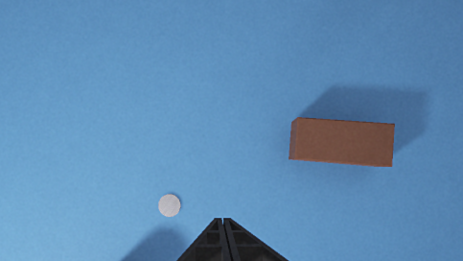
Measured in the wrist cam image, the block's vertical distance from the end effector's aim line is 0.03m up.
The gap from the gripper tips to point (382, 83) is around 0.26m.
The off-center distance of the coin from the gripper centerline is 0.05m to the left.
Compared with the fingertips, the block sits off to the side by 0.12m to the right.
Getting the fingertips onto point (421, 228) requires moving 0.21m to the right, 0.05m down and 0.13m forward.
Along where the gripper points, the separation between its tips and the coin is 0.16m.
